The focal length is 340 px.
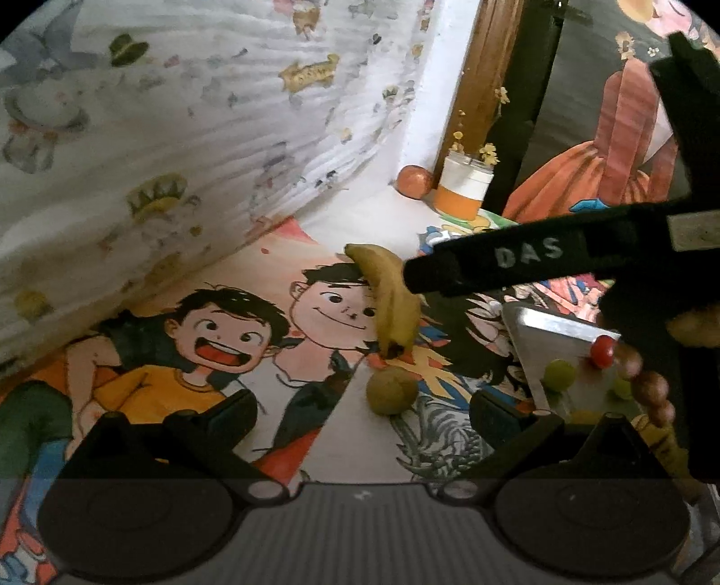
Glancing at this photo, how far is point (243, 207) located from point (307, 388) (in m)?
0.126

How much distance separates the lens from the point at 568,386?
8.53 inches

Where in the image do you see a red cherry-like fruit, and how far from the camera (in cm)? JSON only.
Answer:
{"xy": [602, 351], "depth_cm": 25.3}

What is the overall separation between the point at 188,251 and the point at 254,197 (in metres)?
0.064

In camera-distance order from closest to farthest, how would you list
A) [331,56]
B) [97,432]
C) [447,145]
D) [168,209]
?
[97,432] → [168,209] → [331,56] → [447,145]

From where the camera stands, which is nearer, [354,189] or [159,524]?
[159,524]

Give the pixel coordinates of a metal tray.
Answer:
[562,356]

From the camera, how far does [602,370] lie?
260 mm

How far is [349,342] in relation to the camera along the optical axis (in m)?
0.218

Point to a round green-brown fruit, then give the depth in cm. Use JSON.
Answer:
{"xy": [392, 389], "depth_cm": 16.7}

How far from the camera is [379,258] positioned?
0.861 ft

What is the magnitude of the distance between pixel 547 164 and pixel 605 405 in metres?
0.666

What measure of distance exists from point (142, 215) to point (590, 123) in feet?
2.875

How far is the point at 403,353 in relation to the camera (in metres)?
0.219

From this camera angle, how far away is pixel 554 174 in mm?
666

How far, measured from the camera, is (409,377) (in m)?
0.173

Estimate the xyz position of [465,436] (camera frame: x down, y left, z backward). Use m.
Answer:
(0.070, -0.058, -0.172)

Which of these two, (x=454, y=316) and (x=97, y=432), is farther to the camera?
(x=454, y=316)

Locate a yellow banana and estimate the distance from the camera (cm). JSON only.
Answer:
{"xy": [392, 302], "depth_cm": 21.2}

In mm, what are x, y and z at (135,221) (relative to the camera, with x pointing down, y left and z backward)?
(-41, 103, -122)

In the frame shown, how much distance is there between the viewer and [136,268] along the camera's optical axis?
136mm
